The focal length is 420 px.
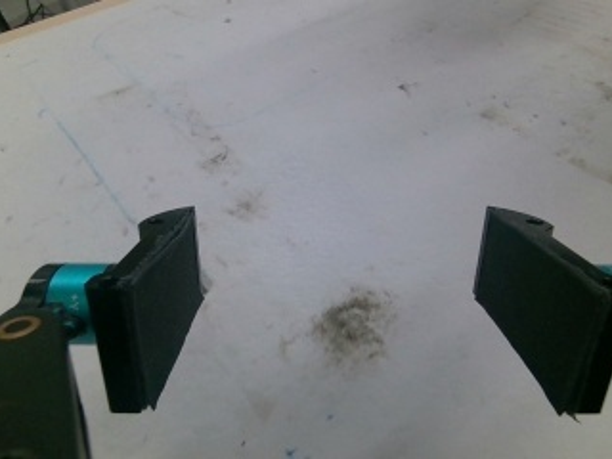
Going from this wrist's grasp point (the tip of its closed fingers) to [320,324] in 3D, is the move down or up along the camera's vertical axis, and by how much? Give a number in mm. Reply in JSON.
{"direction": "down", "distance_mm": 29}

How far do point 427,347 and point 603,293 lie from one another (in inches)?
3.31

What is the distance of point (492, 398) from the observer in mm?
134

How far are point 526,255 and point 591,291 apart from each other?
0.059 ft

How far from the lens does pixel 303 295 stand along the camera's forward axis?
6.32 inches

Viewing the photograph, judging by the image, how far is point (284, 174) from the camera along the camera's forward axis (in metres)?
0.204

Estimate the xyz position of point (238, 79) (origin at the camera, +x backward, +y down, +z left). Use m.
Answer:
(-0.260, -0.095, 0.043)

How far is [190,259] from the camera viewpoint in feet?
0.311

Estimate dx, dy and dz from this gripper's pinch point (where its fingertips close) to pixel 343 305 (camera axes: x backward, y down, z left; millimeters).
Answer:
(-45, 22, -5)

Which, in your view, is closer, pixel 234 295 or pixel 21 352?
pixel 21 352

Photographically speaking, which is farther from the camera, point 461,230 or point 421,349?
point 461,230

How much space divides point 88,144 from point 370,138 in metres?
0.154

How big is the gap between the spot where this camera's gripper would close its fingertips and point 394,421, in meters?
0.060

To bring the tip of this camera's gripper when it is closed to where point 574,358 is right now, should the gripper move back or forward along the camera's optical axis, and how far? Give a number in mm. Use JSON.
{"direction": "back", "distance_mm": 39}

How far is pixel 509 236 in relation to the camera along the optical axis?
93 millimetres

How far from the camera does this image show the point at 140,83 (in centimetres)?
26.3

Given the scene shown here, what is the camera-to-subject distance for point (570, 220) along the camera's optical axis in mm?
178

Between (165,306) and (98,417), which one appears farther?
(98,417)

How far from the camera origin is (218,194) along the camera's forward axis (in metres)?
0.197

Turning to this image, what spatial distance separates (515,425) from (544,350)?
6.3 centimetres

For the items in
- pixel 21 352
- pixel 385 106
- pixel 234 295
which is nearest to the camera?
pixel 21 352

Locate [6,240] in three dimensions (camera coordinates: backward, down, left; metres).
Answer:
(-0.185, 0.005, 0.136)

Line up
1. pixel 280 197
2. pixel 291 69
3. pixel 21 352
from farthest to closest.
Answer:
pixel 291 69
pixel 280 197
pixel 21 352

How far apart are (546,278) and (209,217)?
0.141 metres

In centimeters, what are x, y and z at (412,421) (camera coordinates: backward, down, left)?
(-13.1, 6.1, -3.3)

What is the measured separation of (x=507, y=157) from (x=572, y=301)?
0.149 meters

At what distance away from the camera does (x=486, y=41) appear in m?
0.276
